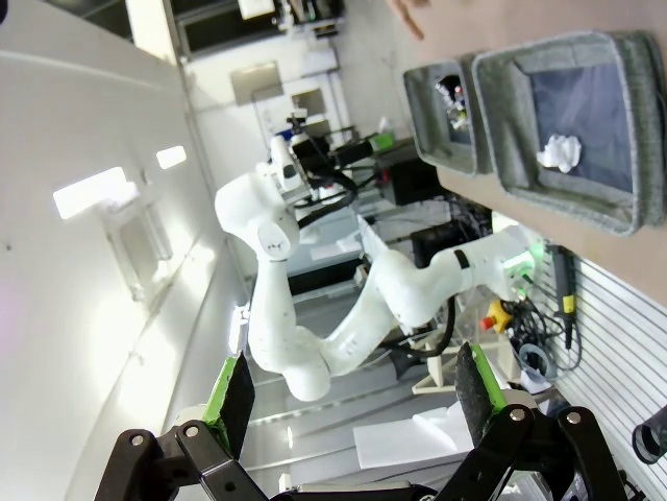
Question: Need to know the nearer one: point (603,29) or point (162,39).
[A] point (162,39)
[B] point (603,29)
Answer: B

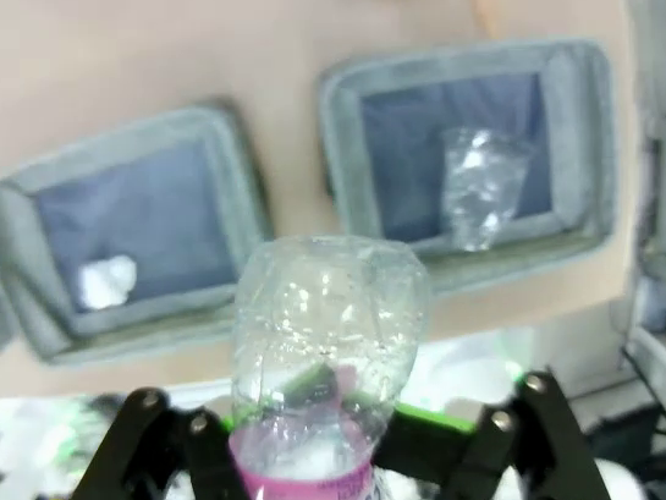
Question: Need to know the nearer one: point (578,471) or point (660,455).
[A] point (578,471)
[B] point (660,455)
Answer: A

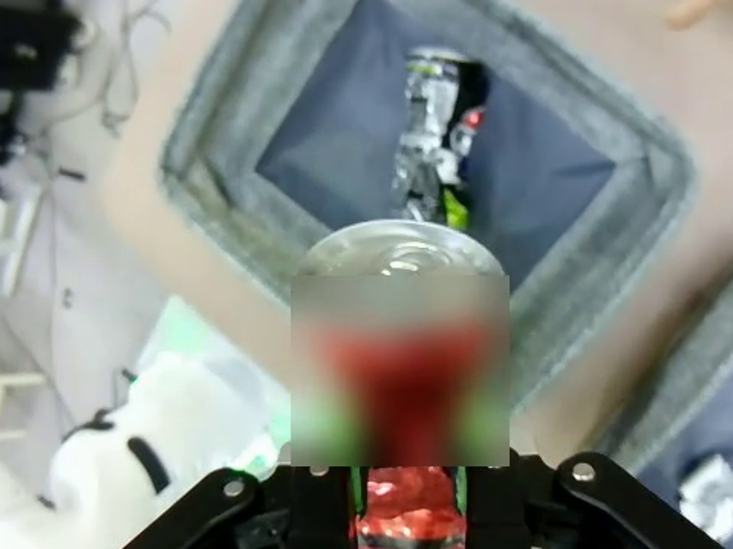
Question: Need to know the nearer one: point (66,282) or point (427,205).
[A] point (66,282)
[B] point (427,205)
Answer: B

